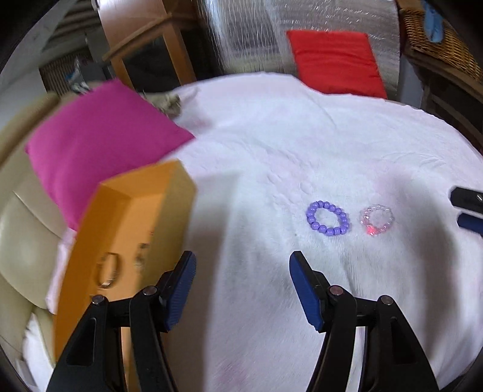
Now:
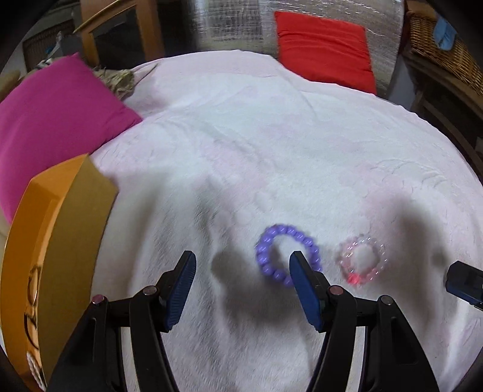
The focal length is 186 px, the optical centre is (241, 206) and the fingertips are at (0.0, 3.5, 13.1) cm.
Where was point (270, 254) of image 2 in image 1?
[315, 218]
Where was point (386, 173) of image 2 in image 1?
[390, 163]
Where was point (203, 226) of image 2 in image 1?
[270, 204]
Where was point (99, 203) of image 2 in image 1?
[187, 196]
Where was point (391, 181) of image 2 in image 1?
[393, 168]
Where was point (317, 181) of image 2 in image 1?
[340, 173]
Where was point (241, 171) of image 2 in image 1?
[289, 170]
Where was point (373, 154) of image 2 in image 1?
[380, 151]
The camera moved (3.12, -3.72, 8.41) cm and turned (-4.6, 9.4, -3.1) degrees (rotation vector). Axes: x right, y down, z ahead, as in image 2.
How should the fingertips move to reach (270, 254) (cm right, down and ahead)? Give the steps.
Same point in image 1: (315, 218)
Lens distortion: small
Without the rotation = (315, 218) rotated by (4.6, -9.4, 3.1) degrees = (281, 206)
Parallax in y = 206 − 254 = -48 px
Pixels from centre = 206 − 206 = 0 px
Depth = (focal length × move down − pixels from centre × move ahead) ÷ parallax = (186 × (-3.72) − 0 × 8.41) ÷ (-48) = (-691.92 − 0) ÷ (-48) = -691.92 ÷ (-48) = 14.4 cm
Right of the camera = (x − centre x) × depth ÷ focal length = (270 − 241) × 14.4 ÷ 186 = 2.2 cm
Down from the camera = (y − centre y) × depth ÷ focal length = (254 − 206) × 14.4 ÷ 186 = 3.7 cm
From the fingertips = (right, down, depth) − fingertips = (2.2, 3.7, 14.4) − (0.0, 3.5, 13.1) = (2.2, 0.2, 1.3) cm
Is that point where the fingertips would close? maybe
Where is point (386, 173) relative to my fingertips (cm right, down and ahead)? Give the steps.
Same point in image 1: (390, 163)
Lens distortion: too large to triangulate
Depth by eye ≈ 17.6 cm
Right of the camera ≈ 18.2 cm
Down from the camera ≈ -4.2 cm
From the fingertips = (right, down, depth) − fingertips = (18.2, -4.2, 17.6) − (0.0, 3.5, 13.1) = (18.2, -7.7, 4.5) cm
Is that point where the fingertips would close? no
